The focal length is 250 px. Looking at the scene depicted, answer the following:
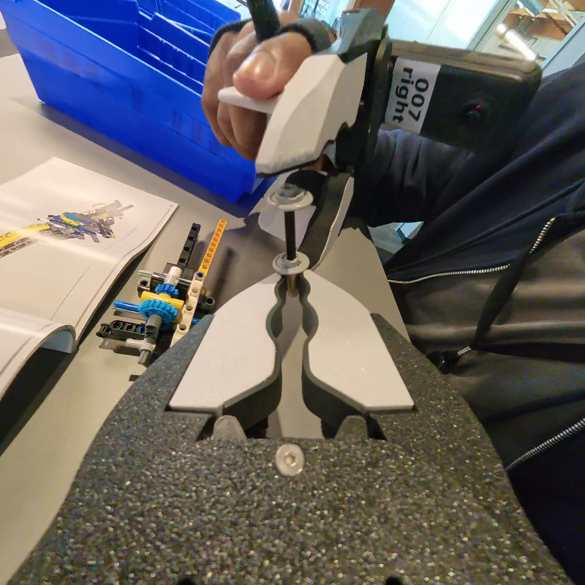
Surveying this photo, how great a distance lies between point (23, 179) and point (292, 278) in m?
0.285

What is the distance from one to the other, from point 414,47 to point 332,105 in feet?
0.392

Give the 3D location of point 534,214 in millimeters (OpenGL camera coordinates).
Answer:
(242, 78, -246)

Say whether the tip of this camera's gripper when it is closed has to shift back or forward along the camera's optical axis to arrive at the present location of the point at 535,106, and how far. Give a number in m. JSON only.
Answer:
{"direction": "forward", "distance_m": 0.116}

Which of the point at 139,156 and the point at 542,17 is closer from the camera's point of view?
the point at 139,156

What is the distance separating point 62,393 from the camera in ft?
0.499

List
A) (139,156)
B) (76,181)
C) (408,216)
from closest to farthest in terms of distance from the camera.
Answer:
(76,181) < (139,156) < (408,216)

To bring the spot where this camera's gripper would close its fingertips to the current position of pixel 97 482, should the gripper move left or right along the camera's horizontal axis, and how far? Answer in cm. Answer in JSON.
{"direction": "left", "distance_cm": 3.9}

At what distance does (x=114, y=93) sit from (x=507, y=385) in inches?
20.01

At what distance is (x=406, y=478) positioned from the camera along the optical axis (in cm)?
4.7

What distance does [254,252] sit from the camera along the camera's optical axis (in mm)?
297

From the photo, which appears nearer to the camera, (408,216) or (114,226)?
(114,226)

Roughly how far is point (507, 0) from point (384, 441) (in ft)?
11.479

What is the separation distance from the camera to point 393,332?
8.6cm

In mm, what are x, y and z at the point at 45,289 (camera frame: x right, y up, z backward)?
(-170, 2, -169)

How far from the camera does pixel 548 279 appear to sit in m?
0.229

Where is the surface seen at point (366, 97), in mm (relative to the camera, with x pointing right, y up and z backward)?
(43, 112, -141)

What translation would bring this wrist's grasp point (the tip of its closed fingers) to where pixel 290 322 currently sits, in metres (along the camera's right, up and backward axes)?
(-0.001, -0.041, -0.111)

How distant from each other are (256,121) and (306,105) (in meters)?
0.074

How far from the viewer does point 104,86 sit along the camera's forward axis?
0.269 metres

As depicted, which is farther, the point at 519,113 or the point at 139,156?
the point at 139,156

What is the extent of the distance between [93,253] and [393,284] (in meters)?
0.382

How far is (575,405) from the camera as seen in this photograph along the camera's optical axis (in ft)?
0.640

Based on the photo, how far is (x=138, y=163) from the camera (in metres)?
0.309

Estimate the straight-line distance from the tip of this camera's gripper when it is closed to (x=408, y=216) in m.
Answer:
0.331

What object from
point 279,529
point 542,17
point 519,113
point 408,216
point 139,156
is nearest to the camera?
point 279,529

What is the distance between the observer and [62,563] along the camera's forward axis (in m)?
0.038
